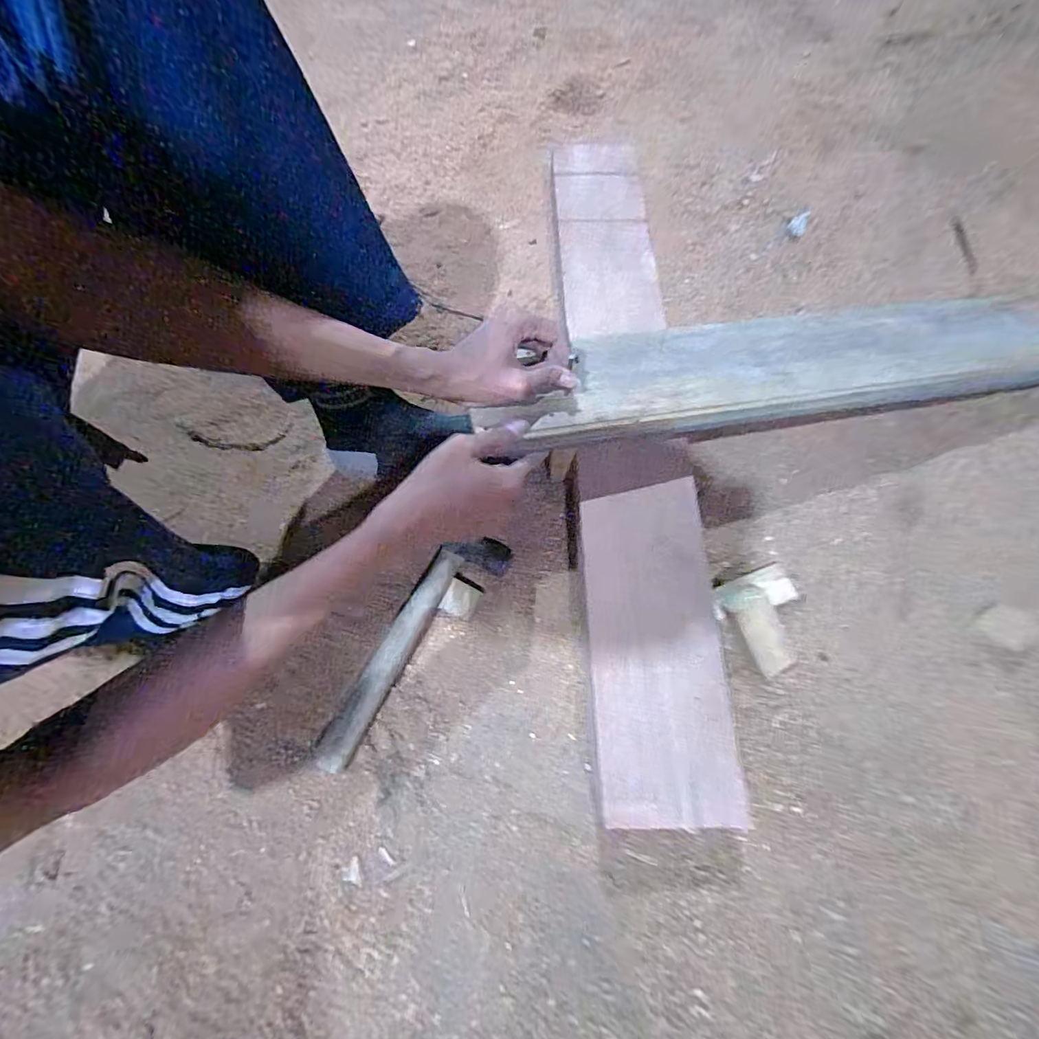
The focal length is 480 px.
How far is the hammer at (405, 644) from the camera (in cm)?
47.3
